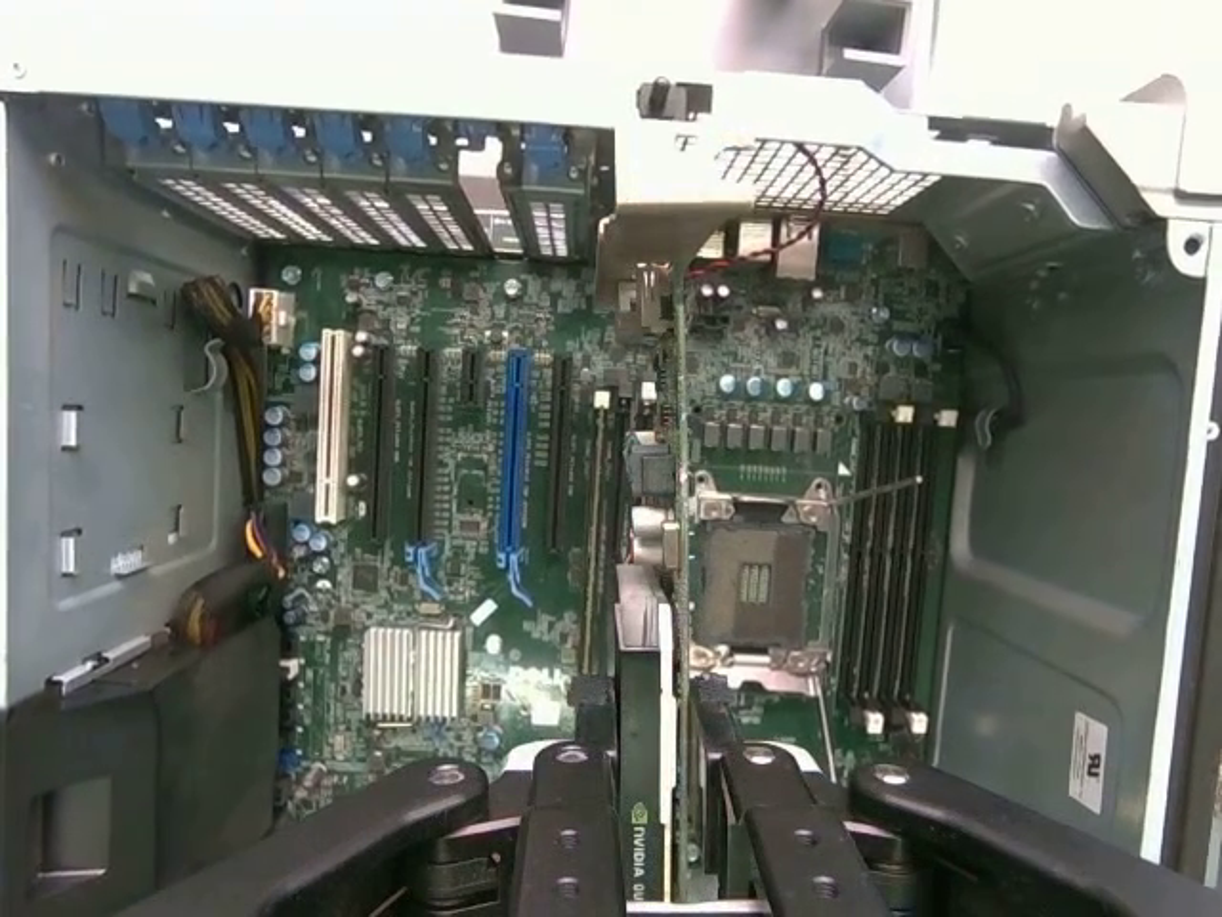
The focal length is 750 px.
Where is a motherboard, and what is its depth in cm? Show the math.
Pixel: (472, 434)
Edges: (286, 533), (948, 497)
Span in the image = √((948 − 286)² + (533 − 497)²) = 663 px
Real span ≈ 30.7 cm
Distance = focal length × real span ÷ span in the image = 750 × 30.7 ÷ 663 = 34.7 cm
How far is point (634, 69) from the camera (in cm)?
19.3
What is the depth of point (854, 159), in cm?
25.0
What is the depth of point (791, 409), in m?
0.349
